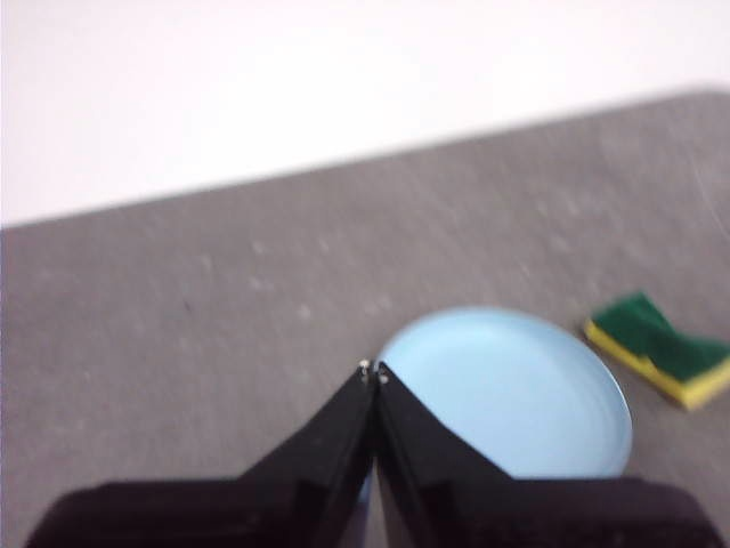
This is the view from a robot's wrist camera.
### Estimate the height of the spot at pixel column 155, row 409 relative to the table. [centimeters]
0.0 cm.

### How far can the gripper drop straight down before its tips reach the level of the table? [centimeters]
25.6 cm.

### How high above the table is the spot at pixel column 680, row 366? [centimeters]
3.0 cm.

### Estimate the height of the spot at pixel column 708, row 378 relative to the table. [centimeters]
2.9 cm.

